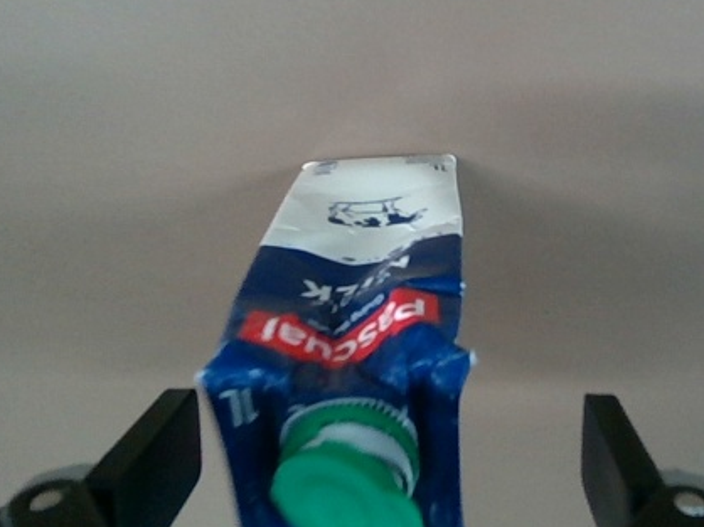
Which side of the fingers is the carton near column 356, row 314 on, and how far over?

0.4 inches to the left

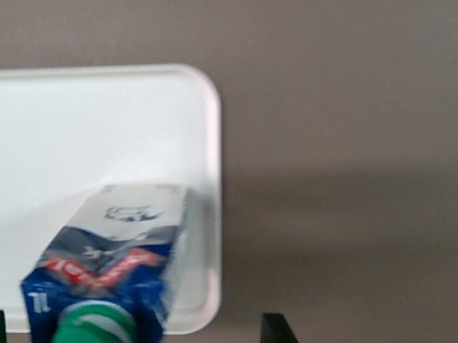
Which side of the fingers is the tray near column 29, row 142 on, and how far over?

3.9 inches to the left

